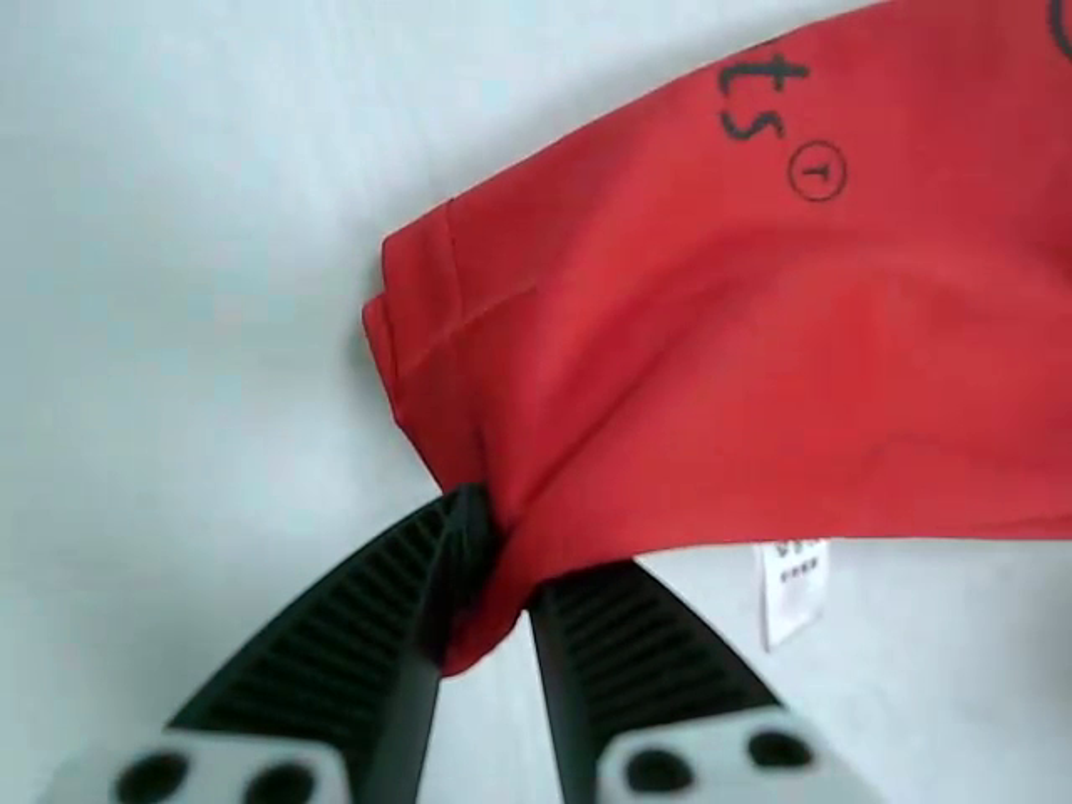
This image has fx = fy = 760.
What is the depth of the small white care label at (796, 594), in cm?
18.4
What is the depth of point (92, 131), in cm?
15.6
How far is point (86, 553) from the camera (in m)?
0.193
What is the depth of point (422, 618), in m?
0.101
